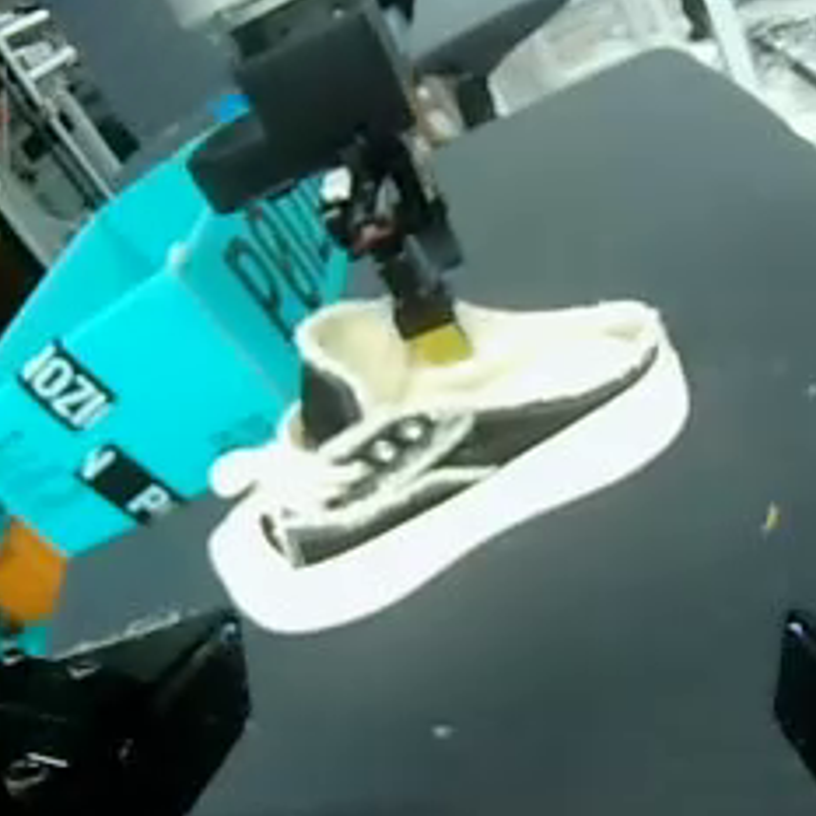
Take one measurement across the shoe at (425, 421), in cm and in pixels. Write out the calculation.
Actual size: about 12.9 cm
Endpoints: (360, 301), (489, 538)
Apparent size = sqrt((489 - 360)^2 + (538 - 301)^2) = 270 px
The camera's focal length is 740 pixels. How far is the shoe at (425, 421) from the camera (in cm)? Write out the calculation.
Distance from the camera = focal length * actual size / apparent size = 740 * 12.9 / 270 = 35.4 cm
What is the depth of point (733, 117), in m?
0.563
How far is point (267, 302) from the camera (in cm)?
49.7
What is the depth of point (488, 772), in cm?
26.7
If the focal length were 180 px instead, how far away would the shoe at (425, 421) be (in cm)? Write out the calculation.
Distance from the camera = focal length * actual size / apparent size = 180 * 12.9 / 270 = 8.6 cm
